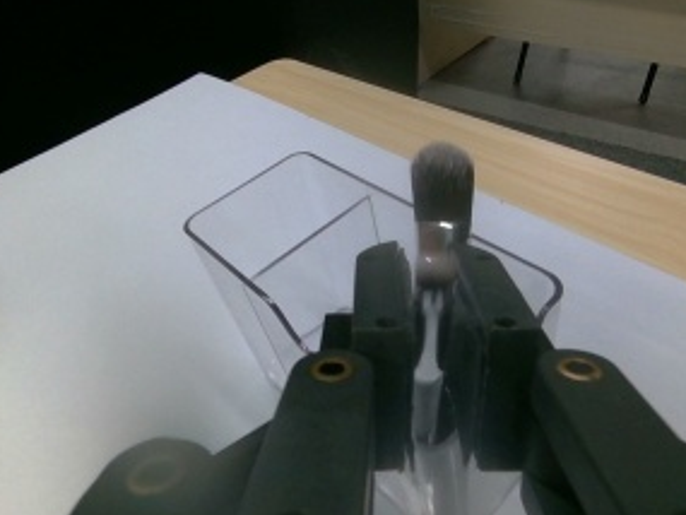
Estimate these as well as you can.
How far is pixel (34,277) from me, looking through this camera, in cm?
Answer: 36.7 cm or so.
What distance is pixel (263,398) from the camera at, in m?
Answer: Its depth is about 0.258 m.
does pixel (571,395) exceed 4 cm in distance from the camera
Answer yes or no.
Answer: yes
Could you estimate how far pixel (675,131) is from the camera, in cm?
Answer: 140.4 cm or so.
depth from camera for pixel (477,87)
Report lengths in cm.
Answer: 179.8 cm.
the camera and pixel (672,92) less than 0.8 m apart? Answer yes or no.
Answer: no
